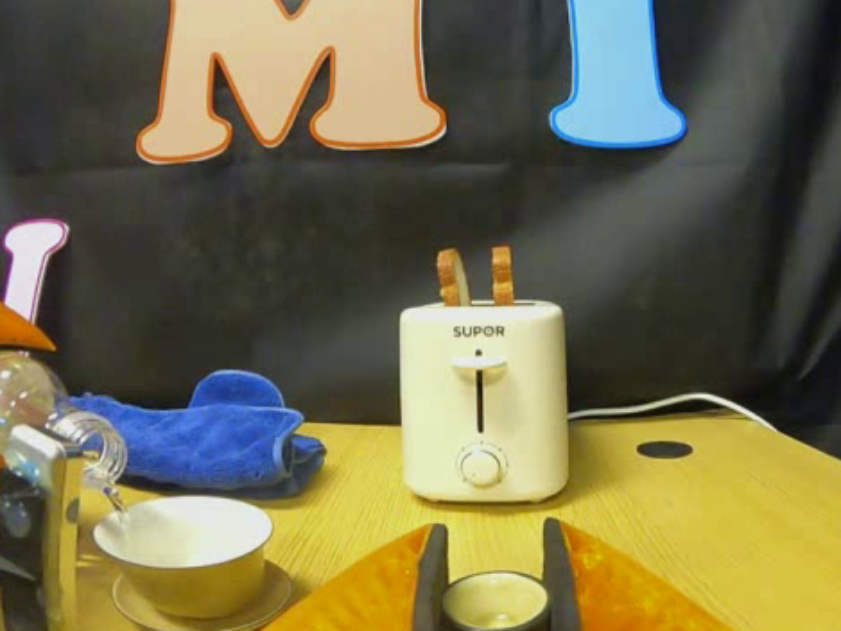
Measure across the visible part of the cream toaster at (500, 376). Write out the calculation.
Actual size ≈ 12.6 cm
Opposite edges: (398, 380), (565, 374)
Size in the image = √((565 - 398)² + (380 - 374)²) = 167 px
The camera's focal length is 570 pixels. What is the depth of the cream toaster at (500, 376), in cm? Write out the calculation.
Distance from the camera = focal length × actual size / size in the image = 570 × 12.6 / 167 = 43.0 cm
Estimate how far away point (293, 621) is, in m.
0.085
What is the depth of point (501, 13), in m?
0.633
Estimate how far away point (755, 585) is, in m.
0.251
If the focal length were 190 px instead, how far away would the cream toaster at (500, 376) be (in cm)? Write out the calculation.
Distance from the camera = focal length × actual size / size in the image = 190 × 12.6 / 167 = 14.3 cm
